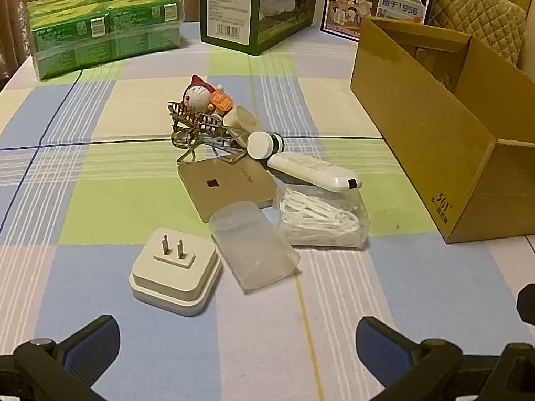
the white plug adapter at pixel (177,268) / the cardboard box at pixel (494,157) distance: 286 millimetres.
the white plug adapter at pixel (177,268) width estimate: 64 millimetres.
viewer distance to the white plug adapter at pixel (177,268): 297 millimetres.
